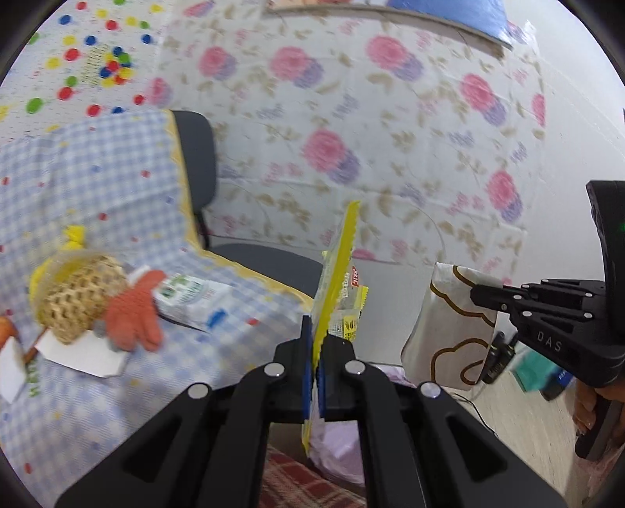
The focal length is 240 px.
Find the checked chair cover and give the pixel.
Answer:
[98, 164]

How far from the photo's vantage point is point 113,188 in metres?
0.333

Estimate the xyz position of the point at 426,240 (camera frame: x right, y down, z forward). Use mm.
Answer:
(311, -62, 600)

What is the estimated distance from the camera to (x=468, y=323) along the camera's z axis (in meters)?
0.179

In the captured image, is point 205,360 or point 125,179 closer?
point 205,360

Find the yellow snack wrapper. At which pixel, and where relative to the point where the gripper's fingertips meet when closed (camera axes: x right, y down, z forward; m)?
(339, 274), offset (0.011, -0.031, -0.039)

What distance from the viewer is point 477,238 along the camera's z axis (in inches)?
22.03

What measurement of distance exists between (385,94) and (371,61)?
0.103 meters

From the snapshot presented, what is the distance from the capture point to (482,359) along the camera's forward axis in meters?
0.174

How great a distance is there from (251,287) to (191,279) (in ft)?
0.326

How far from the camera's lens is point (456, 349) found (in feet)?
0.619

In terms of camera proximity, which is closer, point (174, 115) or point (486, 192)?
point (174, 115)

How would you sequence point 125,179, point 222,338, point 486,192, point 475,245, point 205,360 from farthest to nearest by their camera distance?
point 475,245 → point 486,192 → point 125,179 → point 222,338 → point 205,360

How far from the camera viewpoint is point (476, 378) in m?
0.178

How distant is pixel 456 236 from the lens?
0.574m

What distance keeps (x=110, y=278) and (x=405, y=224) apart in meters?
0.642

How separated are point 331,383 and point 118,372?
0.832 feet

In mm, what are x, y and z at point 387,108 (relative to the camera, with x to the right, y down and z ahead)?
(184, -381, 479)

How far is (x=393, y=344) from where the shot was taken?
0.769 metres
